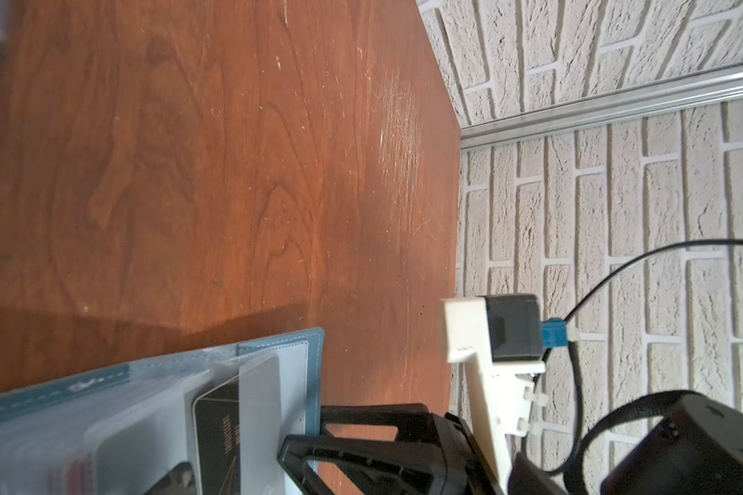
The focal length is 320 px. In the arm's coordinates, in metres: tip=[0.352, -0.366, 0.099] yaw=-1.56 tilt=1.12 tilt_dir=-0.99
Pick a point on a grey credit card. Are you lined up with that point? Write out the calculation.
Grey credit card: pixel (237, 416)
Spot straight below the gripper: (211, 437)
Offset right in the image ~ 0.014 m
Offset up in the image ~ 0.004 m
Image right, in the arm's axes = (cos(yaw), sin(yaw)) = (cos(-1.56), sin(-1.56)) = (0.011, -1.000)
Image up, in the arm's axes = (-sin(yaw), cos(yaw)) = (1.000, 0.011)
Move = offset right * image right + offset up * image up = 0.014 * (0.011, -1.000) + 0.004 * (1.000, 0.011) = (0.004, -0.014) m
Goal = tip + move = (0.352, -0.366) + (0.004, -0.014) = (0.356, -0.380) m
Distance to move = sqrt(0.004**2 + (-0.014)**2) = 0.015 m
Lined up (within 0.02 m)? 0.015 < 0.02, so yes
